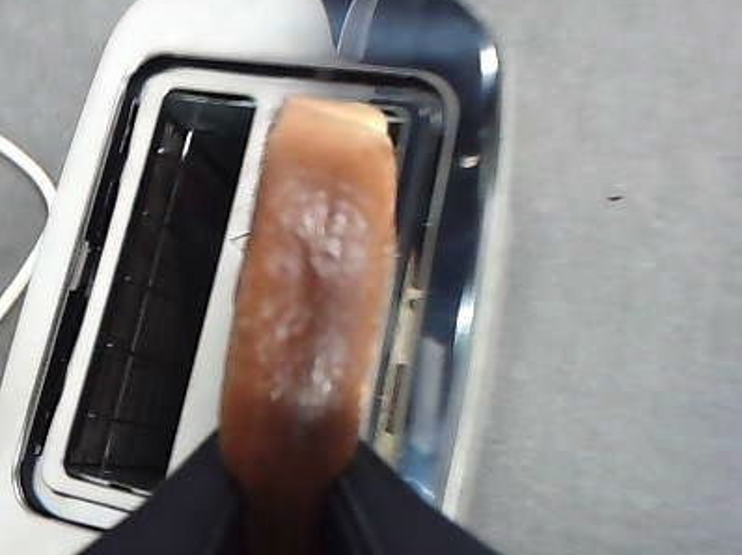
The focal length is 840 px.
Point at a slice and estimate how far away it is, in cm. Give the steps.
Location: (304, 304)
Edge pixels: (221, 393), (365, 412)
Size in the image = sqrt((365 - 221)^2 + (412 - 393)^2) = 145 px
Actual size: about 1.7 cm
Distance from the camera = focal length * actual size / size in the image = 840 * 1.7 / 145 = 9.8 cm
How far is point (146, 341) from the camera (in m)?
0.33
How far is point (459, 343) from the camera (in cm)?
26.0
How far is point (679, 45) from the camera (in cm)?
45.0
